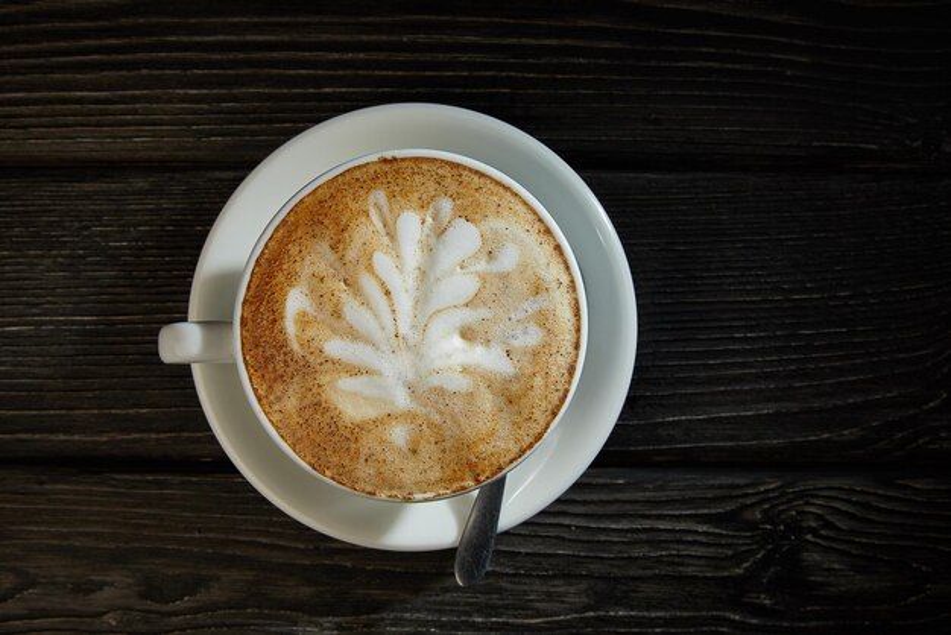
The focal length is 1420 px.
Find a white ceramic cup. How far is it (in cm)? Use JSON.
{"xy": [231, 338], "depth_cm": 46.5}
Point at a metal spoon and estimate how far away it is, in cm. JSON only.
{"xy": [479, 533], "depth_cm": 48.9}
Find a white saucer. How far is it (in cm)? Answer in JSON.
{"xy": [590, 259], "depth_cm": 49.4}
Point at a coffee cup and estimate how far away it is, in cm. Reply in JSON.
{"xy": [382, 359], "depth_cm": 46.2}
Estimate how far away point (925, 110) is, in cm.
54.2
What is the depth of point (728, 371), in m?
0.54
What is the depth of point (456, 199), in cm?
46.4
